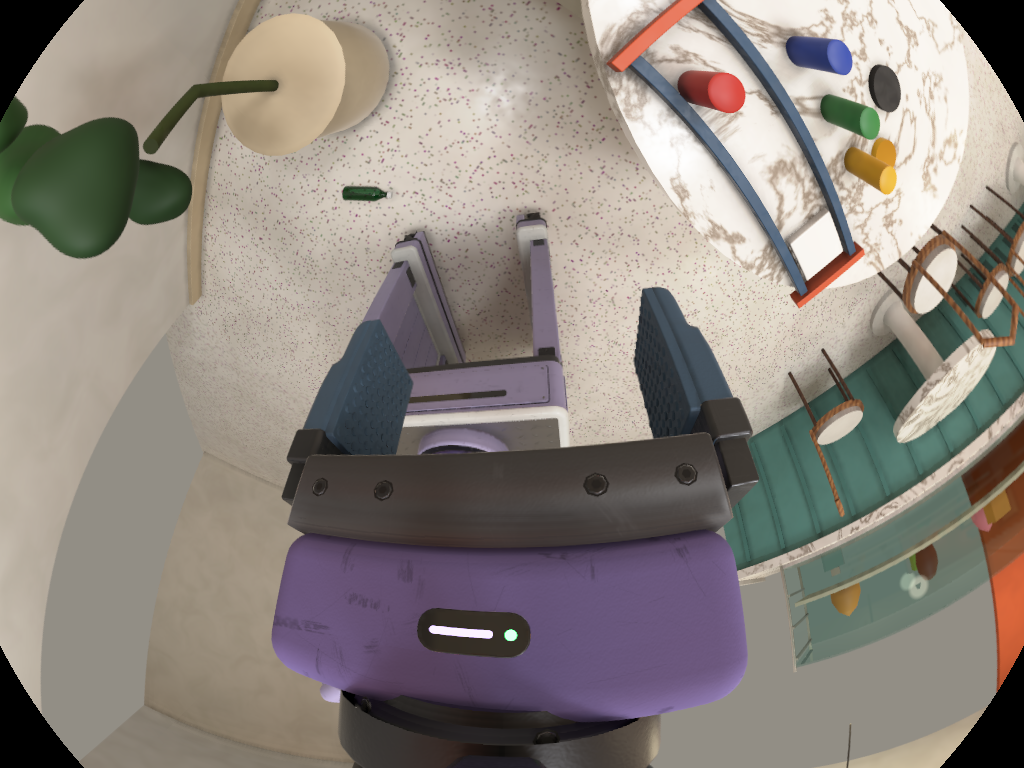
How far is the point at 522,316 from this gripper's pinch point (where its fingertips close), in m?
1.529

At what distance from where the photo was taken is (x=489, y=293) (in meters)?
1.530

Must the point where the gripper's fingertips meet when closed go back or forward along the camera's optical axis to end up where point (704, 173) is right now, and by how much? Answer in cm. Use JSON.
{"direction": "forward", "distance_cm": 29.5}

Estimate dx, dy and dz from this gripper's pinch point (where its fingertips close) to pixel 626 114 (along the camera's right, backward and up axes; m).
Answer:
(0.164, -0.244, 0.371)

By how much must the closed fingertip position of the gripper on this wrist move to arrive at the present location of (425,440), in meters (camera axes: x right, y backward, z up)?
(-0.167, -0.519, -0.126)

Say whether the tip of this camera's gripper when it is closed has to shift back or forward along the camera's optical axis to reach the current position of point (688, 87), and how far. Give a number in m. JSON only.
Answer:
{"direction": "forward", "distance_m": 0.169}

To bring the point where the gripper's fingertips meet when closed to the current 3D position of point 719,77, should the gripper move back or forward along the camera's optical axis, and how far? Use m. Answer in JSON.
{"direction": "forward", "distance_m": 0.111}

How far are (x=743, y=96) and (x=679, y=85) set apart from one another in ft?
0.353

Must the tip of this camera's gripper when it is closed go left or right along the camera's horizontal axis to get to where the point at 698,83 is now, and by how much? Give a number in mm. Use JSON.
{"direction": "right", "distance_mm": 234}

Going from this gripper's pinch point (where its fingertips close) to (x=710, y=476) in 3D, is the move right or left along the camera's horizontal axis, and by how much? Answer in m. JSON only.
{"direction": "right", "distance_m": 0.038}

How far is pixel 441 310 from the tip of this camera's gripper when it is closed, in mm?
1353

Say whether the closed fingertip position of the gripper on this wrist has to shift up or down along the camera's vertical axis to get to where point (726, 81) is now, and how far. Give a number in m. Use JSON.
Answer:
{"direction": "up", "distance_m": 0.344}

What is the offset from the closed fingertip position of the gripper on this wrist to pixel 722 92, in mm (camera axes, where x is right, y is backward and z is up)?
(253, -125, 333)

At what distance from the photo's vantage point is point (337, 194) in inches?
44.73

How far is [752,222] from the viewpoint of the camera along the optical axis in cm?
47.4

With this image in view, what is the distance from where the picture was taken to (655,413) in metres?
0.108

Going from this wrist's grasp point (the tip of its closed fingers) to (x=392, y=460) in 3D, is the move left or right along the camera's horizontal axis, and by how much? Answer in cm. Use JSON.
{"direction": "left", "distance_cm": 2.7}

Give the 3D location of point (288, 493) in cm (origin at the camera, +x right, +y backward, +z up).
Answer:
(-6.1, -7.8, -3.0)

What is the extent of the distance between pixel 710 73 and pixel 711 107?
0.158ft

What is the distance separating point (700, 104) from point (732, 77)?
0.243 feet
